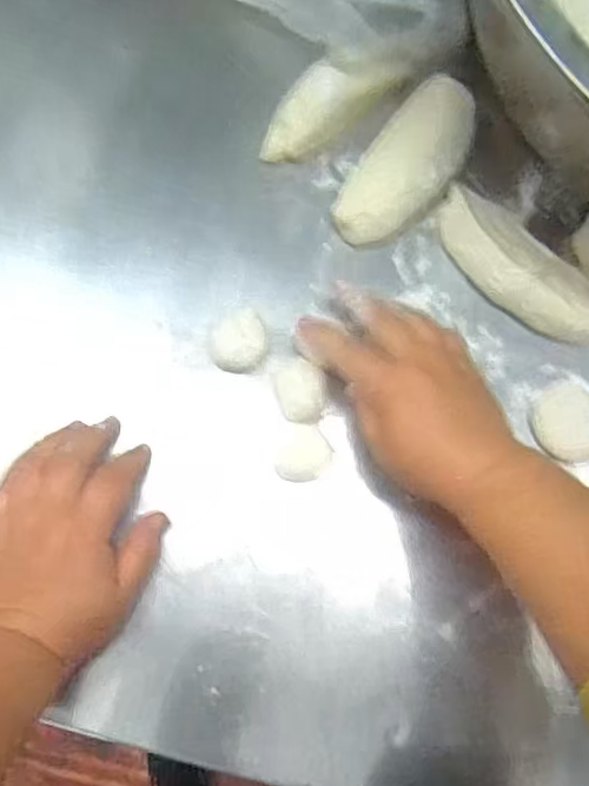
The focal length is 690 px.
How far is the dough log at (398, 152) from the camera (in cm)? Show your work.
Edge pixels: (468, 88), (350, 245)
Real span ≈ 13.4 cm
Apparent span = √((468 - 350)² + (245 - 88)²) = 196 px
Distance = focal length × real span / apparent span = 690 × 13.4 / 196 = 47.2 cm
